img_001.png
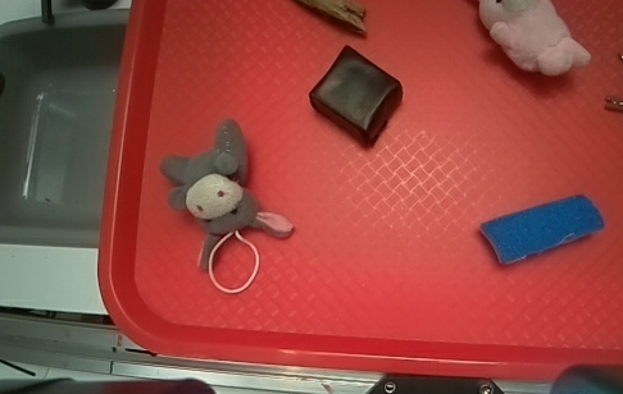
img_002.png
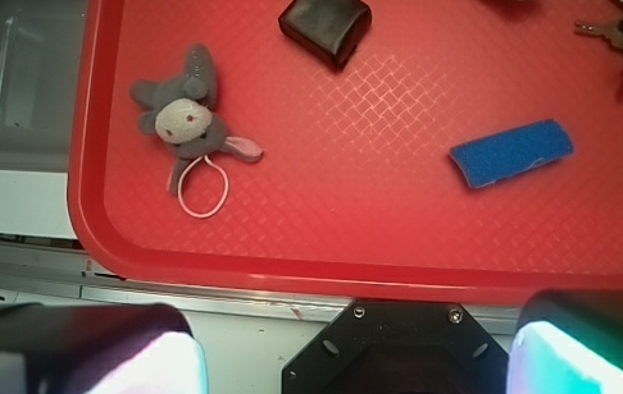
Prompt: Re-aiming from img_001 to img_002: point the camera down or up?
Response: Down.

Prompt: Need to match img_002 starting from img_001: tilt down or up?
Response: Down.

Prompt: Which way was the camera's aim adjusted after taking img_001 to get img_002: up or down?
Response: Down.

